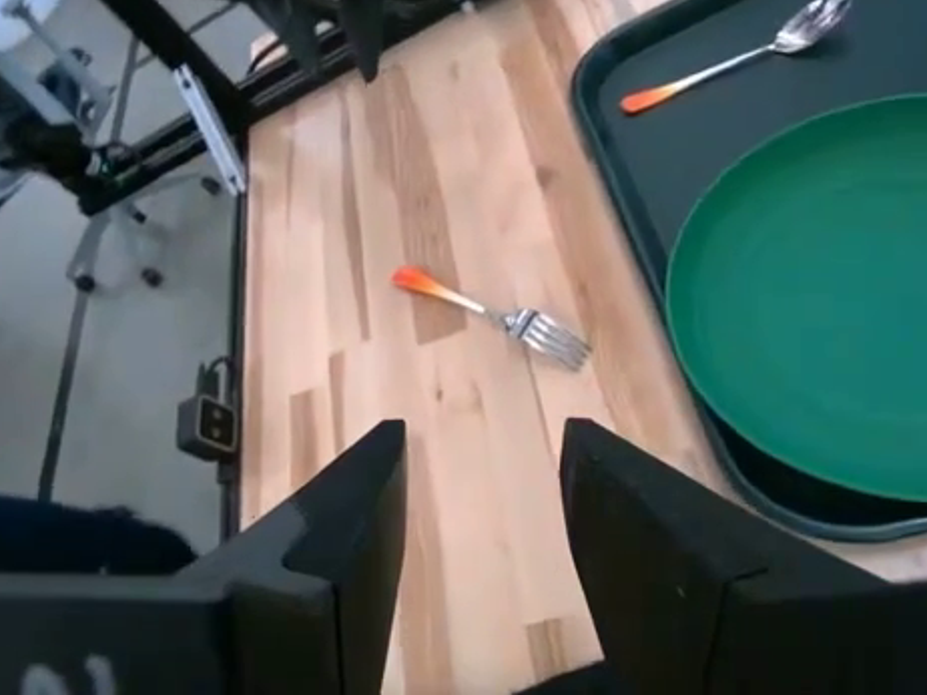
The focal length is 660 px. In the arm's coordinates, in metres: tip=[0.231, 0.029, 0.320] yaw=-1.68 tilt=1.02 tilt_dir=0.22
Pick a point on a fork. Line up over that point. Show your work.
Fork: at (528, 326)
Where the gripper would land: (723, 668)
Gap right in the picture ~ -0.082 m
Gap up in the picture ~ 0.236 m
Picture right, in the arm's axes = (cos(yaw), sin(yaw)) = (cos(-1.68), sin(-1.68)) = (-0.109, -0.994)
Picture up, in the arm's axes = (-sin(yaw), cos(yaw)) = (0.994, -0.109)
Move = gap right * picture right + gap up * picture up = -0.082 * (-0.109, -0.994) + 0.236 * (0.994, -0.109) = (0.244, 0.056) m
Target = tip + move = (0.231, 0.029) + (0.244, 0.056) = (0.475, 0.085) m
Length of the move = sqrt(0.244**2 + 0.056**2) = 0.250 m
Lined up before moving (within 0.02 m)? 0.250 >= 0.02, so no
